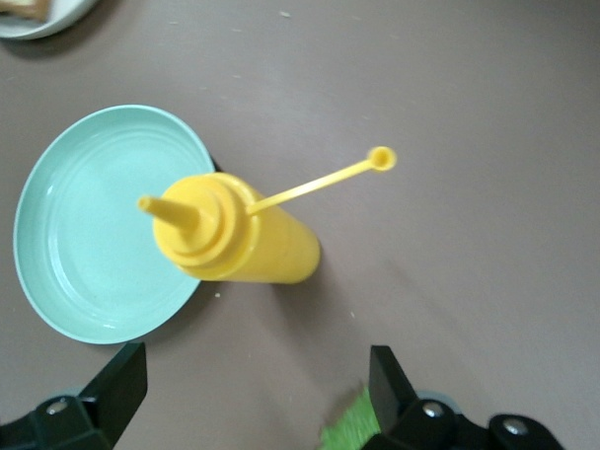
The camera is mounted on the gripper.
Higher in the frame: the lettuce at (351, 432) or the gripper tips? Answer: the gripper tips
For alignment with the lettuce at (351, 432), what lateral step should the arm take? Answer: 54 millimeters right
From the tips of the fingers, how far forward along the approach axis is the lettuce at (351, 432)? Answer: 72 millimeters
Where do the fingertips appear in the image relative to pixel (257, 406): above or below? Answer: above
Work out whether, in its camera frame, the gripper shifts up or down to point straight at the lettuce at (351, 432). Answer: down
